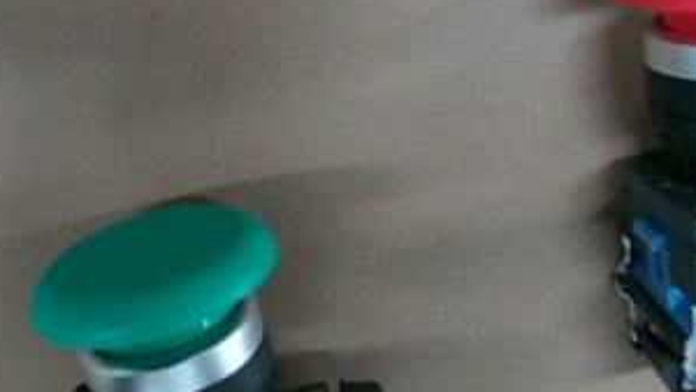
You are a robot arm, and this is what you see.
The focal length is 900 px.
### Before I go further, how long is the green-capped button?
Estimated 4 centimetres.

